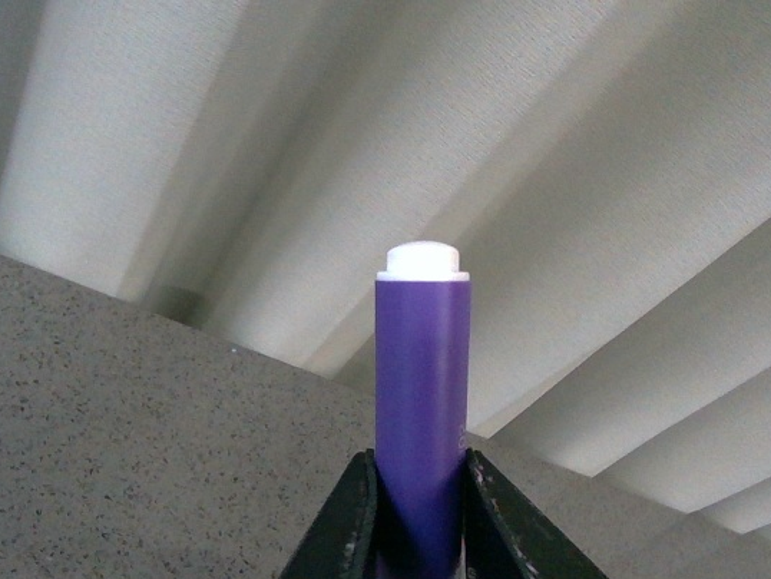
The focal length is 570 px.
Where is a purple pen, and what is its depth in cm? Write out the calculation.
Position in the image: (422, 293)
Opposite edges: (378, 464), (461, 465)
Apparent size = √((461 - 378)² + (465 - 464)²) = 83 px
Physical size ≈ 1.3 cm
Distance from the camera = focal length × physical size / apparent size = 570 × 1.3 / 83 = 8.9 cm
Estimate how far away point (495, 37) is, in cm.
25.0
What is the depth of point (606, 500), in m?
0.550
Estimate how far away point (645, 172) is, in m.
0.331
